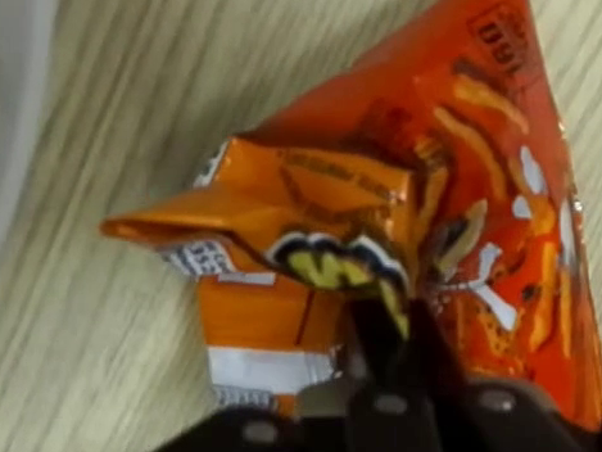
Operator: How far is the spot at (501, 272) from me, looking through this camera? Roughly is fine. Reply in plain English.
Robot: From where the picture was taken, the spot at (501, 272) is about 17 cm away.
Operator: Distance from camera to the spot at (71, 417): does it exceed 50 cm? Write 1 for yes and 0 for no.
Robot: 0
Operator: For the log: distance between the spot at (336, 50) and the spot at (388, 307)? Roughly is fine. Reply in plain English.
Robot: From the spot at (336, 50) to the spot at (388, 307) it is 7 cm.
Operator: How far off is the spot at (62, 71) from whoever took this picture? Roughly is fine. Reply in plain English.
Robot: From the lens, the spot at (62, 71) is about 19 cm away.
